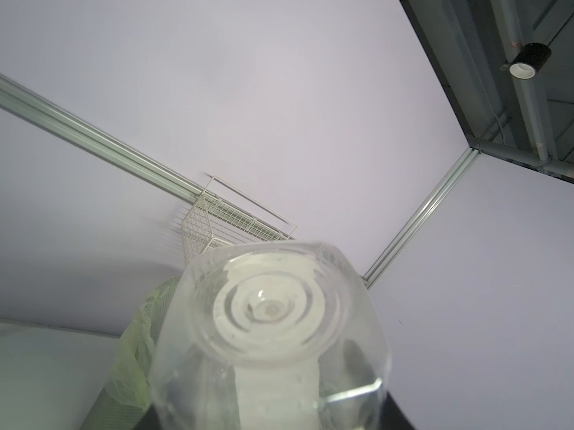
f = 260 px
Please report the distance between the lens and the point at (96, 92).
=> ~40.8 centimeters
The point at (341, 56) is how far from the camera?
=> ~55.1 centimeters
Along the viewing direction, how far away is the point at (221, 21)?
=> ~43.2 centimeters
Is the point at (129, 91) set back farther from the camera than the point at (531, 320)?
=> No
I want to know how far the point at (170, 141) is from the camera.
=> ~48.9 centimeters
